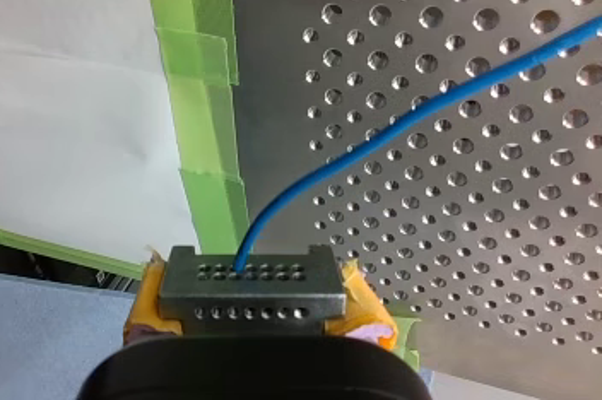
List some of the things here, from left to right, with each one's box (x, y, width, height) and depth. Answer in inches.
green tape: [156, 27, 73, 58]; 10.5 in
green tape: [168, 75, 71, 104]; 11.4 in
green tape: [181, 171, 67, 82]; 13.7 in
green tape: [393, 316, 28, 55]; 13.7 in

